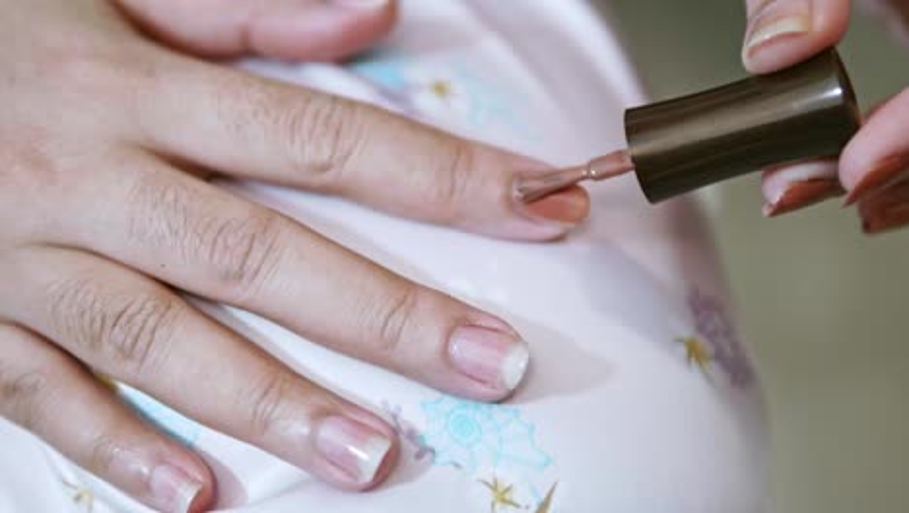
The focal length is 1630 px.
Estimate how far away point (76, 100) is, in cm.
30.9
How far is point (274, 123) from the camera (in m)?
0.304
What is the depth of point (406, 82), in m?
0.322
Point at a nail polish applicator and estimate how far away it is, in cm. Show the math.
Location: (725, 131)
Opposite edges: (515, 193), (853, 96)
Size in the image = √((853 − 515)² + (193 − 96)²) = 352 px
True size ≈ 5.8 cm
Distance from the camera = focal length × true size / size in the image = 1630 × 5.8 / 352 = 26.9 cm
